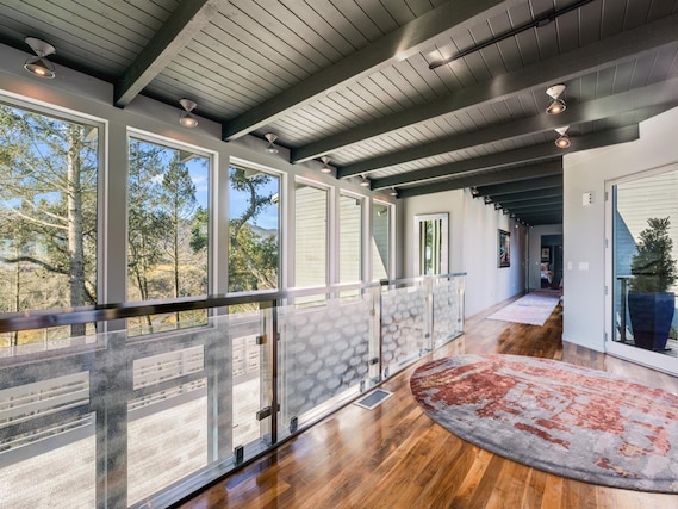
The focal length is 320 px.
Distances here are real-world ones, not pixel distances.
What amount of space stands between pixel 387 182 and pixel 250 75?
391 cm

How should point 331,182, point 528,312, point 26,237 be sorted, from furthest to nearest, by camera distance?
point 528,312 > point 331,182 > point 26,237

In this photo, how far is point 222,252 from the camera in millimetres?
3954

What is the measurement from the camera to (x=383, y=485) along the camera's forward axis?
1.86 metres

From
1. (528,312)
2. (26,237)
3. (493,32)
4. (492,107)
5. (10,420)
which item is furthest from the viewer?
(528,312)

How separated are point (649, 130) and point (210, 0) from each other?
15.9 ft

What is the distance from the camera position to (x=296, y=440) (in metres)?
2.36

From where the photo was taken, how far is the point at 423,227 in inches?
291

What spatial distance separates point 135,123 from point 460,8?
305 cm

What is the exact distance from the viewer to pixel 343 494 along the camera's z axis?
181 cm

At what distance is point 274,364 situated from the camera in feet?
7.50

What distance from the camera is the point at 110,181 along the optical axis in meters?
3.10

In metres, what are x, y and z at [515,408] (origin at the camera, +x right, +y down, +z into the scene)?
(1.52, 1.32, 2.69)

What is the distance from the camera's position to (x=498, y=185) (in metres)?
6.78

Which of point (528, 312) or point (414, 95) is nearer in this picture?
point (414, 95)

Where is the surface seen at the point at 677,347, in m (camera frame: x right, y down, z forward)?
(3.83, 1.05, 3.47)

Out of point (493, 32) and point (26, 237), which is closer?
point (493, 32)

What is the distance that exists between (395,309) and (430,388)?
35.1 inches

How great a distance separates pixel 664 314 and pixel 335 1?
4823mm

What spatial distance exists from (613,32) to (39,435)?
3948 mm

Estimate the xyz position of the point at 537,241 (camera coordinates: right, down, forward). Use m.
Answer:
(8.24, -0.54, 12.92)

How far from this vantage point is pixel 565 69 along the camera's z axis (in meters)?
2.36

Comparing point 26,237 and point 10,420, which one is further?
point 26,237
